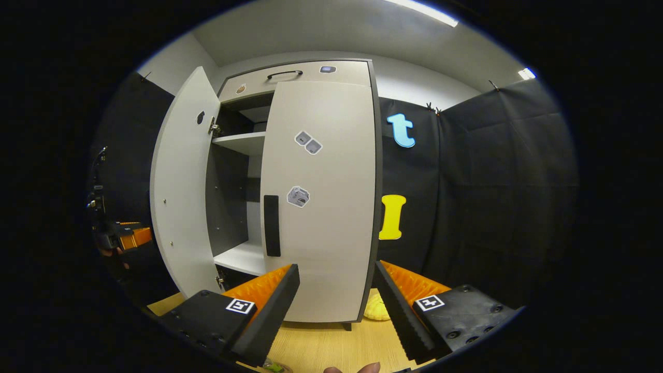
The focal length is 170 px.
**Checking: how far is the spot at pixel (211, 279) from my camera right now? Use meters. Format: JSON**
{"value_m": 0.359}

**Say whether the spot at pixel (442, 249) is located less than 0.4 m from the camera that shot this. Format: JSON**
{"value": false}

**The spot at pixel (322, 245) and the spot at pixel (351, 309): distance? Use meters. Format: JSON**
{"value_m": 0.274}

